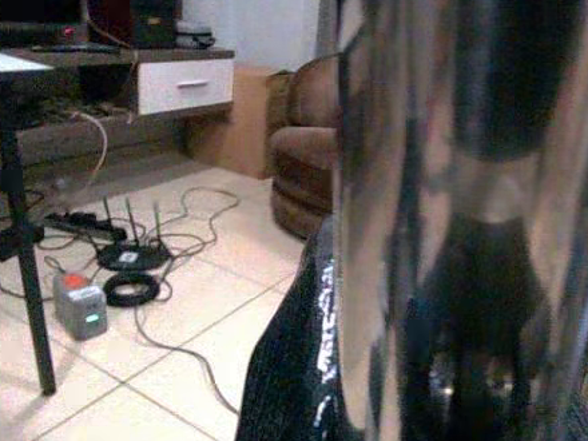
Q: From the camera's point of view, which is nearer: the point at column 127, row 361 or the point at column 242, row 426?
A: point at column 242, row 426
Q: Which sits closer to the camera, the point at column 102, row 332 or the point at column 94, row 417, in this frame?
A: point at column 94, row 417
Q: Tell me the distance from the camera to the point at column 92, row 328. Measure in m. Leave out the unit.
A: 1.40
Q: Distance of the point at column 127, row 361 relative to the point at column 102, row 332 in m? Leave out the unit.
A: 0.14
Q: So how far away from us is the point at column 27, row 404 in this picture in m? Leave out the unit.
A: 1.18
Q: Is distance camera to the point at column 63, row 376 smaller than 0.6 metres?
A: No
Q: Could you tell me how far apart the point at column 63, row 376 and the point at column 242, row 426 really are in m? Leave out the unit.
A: 1.34
